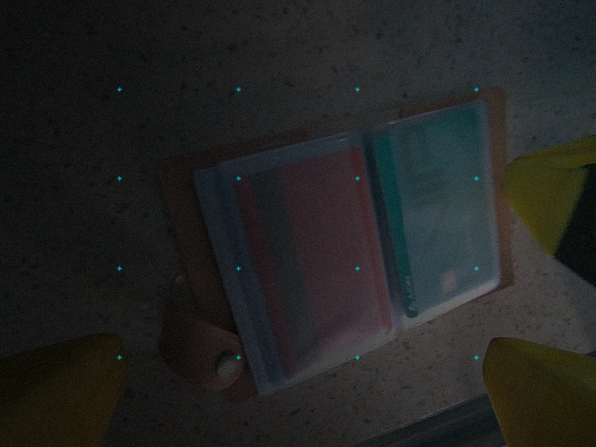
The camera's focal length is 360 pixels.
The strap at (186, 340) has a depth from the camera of 12.6cm.
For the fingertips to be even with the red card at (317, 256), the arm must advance 5.6cm.
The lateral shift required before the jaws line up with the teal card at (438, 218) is 6.1cm right.
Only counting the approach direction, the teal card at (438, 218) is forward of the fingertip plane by 8.2cm.
